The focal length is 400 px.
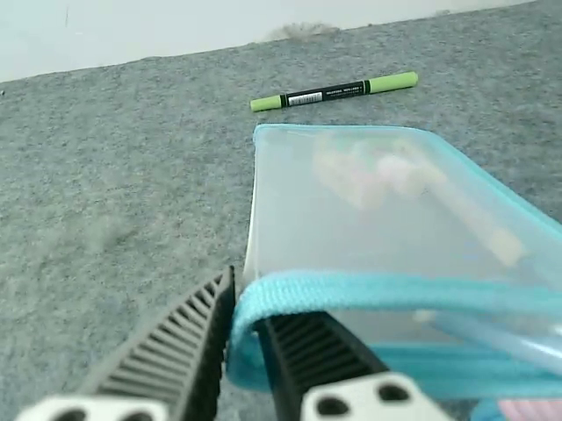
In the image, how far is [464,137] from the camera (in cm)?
28.8

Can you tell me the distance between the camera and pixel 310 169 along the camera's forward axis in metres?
0.246

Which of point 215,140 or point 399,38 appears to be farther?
point 399,38

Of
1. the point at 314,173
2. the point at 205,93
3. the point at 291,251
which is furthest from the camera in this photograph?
the point at 205,93

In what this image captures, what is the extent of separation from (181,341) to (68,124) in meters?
0.319

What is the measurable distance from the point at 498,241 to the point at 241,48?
31.2 cm

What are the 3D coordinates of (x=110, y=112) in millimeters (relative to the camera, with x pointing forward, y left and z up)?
(353, 151, 88)

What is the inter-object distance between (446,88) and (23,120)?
371 mm

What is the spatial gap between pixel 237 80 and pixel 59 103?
168mm

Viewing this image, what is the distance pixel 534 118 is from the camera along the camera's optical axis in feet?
0.967

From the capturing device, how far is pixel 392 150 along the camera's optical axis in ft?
0.855

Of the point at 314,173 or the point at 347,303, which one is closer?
the point at 347,303

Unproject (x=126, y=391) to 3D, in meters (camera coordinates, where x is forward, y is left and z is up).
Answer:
(0.077, 0.029, -0.035)

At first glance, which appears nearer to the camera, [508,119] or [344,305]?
[344,305]

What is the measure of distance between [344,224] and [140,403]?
6.19 inches

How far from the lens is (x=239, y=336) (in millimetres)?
110

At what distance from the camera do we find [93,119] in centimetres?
34.8

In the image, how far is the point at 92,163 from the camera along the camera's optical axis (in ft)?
1.010

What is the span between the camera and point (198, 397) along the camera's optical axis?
80 mm

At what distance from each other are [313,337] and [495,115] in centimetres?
27.7

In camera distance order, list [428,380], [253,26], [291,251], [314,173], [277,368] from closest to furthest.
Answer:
1. [277,368]
2. [428,380]
3. [291,251]
4. [314,173]
5. [253,26]

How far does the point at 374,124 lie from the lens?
0.307m

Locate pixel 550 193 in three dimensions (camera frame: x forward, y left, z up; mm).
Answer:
(246, -167, 12)
